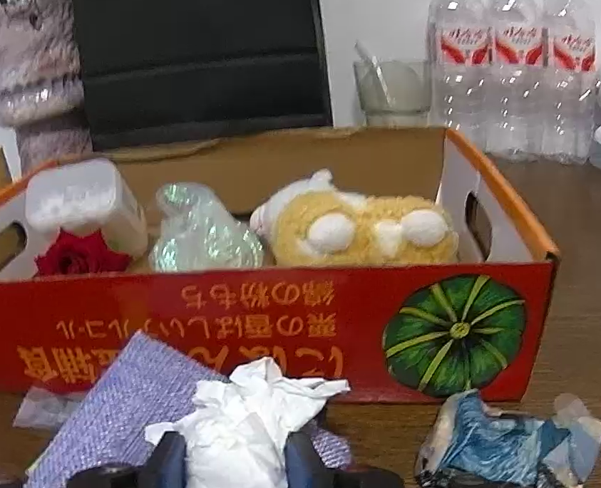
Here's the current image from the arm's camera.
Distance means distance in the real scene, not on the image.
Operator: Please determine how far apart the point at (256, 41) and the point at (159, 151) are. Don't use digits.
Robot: One hundred sixty-two millimetres
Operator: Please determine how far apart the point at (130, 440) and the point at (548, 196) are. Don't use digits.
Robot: Four hundred forty millimetres
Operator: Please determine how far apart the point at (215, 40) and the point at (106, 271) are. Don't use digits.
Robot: Two hundred ninety-four millimetres
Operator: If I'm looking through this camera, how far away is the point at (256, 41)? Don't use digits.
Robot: Four hundred ninety-five millimetres
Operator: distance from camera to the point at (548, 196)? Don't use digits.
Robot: Four hundred sixty-eight millimetres
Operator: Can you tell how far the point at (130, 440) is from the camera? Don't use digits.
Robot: One hundred sixty-one millimetres
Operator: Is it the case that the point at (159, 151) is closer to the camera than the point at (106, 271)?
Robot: No
